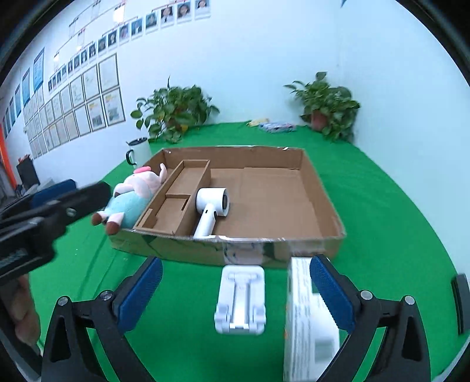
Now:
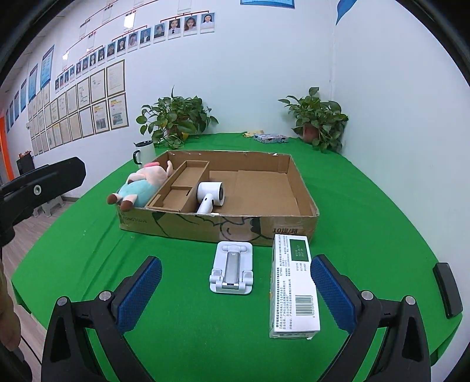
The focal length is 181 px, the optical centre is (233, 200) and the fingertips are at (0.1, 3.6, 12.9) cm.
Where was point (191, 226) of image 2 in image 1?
[190, 249]
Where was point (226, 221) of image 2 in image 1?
[231, 246]
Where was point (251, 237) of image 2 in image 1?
[263, 261]
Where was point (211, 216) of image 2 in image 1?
[213, 241]
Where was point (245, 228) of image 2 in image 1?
[255, 252]
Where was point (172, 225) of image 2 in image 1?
[167, 248]
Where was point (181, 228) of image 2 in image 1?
[178, 251]
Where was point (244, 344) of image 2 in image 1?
out of view
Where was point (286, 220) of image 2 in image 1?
[306, 243]
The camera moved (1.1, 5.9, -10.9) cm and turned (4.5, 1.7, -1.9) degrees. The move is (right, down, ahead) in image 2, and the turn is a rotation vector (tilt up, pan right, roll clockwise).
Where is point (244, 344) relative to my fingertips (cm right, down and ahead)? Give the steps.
Same point in image 1: out of view, so can't triangulate
Depth by eye: about 18.8 cm
Right of the camera: about 1.5 cm
Down from the camera: about 19.7 cm
From the fingertips = (right, down, depth) - fingertips = (1.5, 19.7, 18.8) - (0.1, 3.6, 12.9) = (1.4, 16.1, 5.9) cm
Would closing now pinch that exact spot? no
